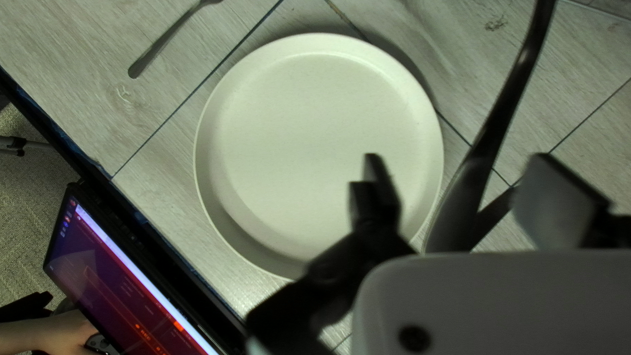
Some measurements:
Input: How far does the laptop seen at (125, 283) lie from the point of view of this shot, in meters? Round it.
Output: Its depth is about 0.41 m.
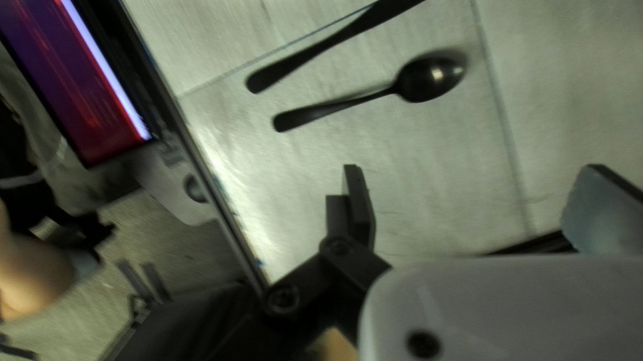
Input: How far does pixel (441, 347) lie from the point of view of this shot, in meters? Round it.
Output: Its depth is about 0.07 m.
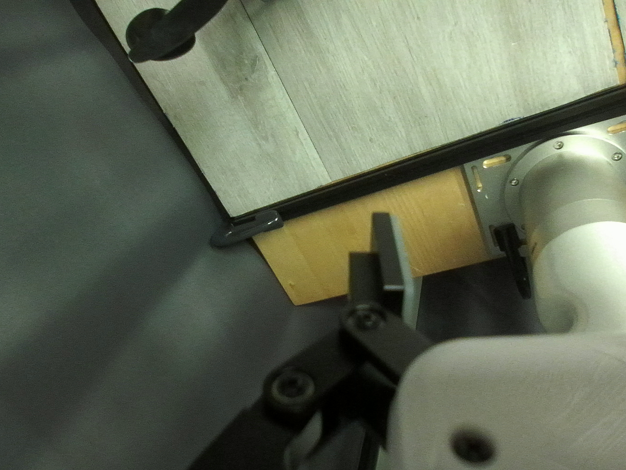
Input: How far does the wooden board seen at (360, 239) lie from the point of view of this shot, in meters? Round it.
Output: Its depth is about 0.60 m.
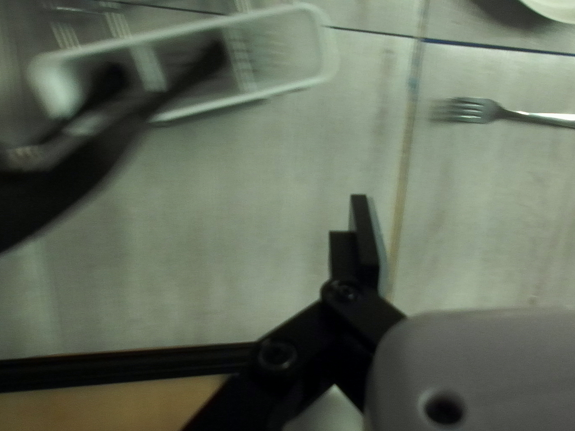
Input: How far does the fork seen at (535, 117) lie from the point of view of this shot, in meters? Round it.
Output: Its depth is about 0.41 m.
